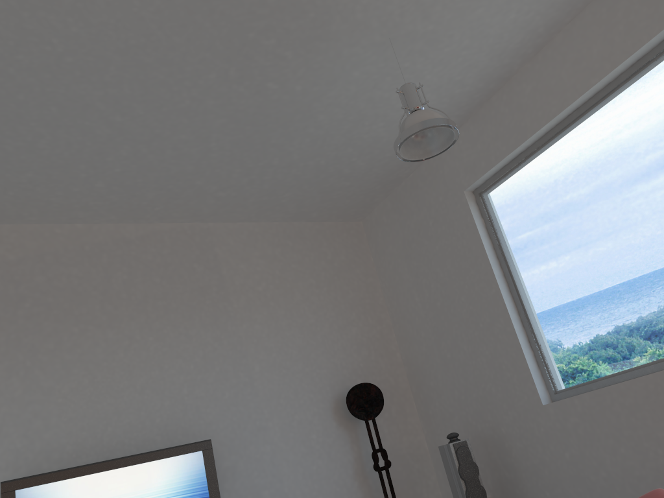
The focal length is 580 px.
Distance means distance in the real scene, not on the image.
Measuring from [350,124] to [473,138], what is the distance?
1073mm

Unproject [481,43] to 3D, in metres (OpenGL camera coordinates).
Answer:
(1.01, 1.39, -3.88)

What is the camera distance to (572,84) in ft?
12.8

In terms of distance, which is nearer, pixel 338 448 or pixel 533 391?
pixel 533 391

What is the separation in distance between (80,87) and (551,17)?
119 inches

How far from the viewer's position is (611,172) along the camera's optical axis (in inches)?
150

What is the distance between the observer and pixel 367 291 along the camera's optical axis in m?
5.83

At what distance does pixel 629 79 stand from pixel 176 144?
3058mm

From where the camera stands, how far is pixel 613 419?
12.2ft

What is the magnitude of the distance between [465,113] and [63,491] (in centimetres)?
399

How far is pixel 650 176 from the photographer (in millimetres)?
3595

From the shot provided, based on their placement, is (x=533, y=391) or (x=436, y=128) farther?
(x=533, y=391)

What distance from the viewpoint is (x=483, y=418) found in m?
4.72

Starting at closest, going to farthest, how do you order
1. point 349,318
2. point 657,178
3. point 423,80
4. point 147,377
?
point 657,178
point 423,80
point 147,377
point 349,318

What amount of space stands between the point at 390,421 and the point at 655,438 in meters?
2.35

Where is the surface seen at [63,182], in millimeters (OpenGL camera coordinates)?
(-1953, 483, -4178)

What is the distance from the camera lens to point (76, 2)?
2813 millimetres

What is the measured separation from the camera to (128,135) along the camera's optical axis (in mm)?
3862

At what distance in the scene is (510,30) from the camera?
3.83 metres

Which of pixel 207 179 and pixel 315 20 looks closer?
pixel 315 20

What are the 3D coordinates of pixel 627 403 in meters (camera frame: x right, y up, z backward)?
(1.87, -0.97, -3.63)

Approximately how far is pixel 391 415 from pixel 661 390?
2.46m

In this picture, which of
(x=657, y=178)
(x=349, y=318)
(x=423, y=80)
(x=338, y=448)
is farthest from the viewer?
(x=349, y=318)
